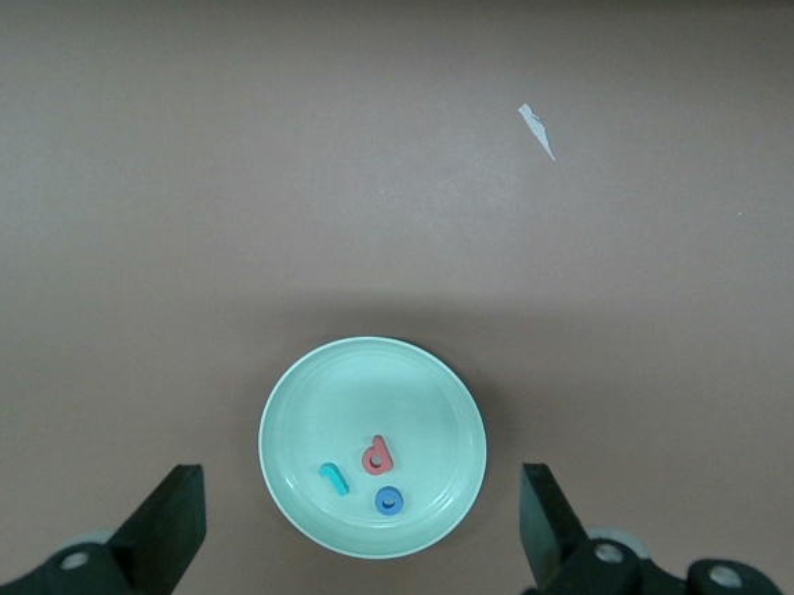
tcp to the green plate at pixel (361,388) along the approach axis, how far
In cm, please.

30.9

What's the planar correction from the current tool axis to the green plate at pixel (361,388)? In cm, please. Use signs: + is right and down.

[-2.3, 6.8]

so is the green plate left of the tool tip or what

yes

